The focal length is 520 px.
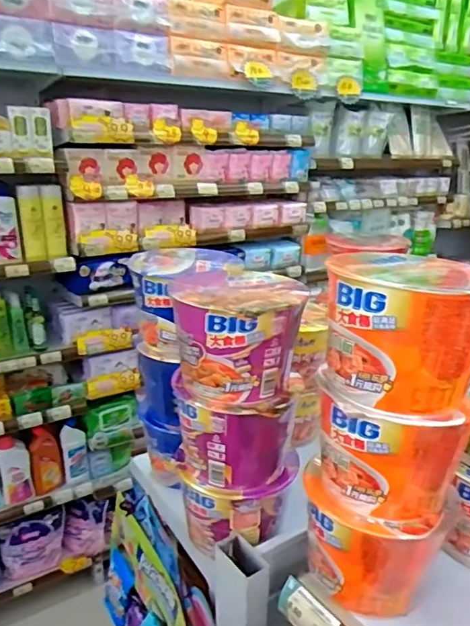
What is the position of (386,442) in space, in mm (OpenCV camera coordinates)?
(123, 106, 422)

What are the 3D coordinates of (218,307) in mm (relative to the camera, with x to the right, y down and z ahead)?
(-15, -4, 482)

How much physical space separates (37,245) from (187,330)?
1086 mm

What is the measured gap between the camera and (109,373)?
1.721 meters

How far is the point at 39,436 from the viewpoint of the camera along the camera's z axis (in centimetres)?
163.4

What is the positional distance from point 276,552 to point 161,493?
218 mm

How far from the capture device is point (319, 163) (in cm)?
198.5

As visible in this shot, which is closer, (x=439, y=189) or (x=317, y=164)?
(x=317, y=164)

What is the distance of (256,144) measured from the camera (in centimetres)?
175.8

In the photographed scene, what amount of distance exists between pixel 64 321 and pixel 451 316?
139.5 cm

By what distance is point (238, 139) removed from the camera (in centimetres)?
170.9

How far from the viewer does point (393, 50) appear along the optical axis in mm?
2041

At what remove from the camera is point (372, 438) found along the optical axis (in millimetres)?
427

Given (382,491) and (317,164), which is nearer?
(382,491)

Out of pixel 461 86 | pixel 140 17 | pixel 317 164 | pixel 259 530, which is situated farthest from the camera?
pixel 461 86

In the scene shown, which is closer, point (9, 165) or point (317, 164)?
point (9, 165)

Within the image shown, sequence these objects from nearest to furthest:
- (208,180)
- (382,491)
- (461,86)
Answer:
(382,491), (208,180), (461,86)

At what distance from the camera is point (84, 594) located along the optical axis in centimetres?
182.7

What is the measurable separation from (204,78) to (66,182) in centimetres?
54.9

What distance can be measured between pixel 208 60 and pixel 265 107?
0.375 meters

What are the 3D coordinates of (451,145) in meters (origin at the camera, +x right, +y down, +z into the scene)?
(1.049, -0.811, 2.564)

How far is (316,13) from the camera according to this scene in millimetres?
1858

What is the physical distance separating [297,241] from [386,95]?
0.687m
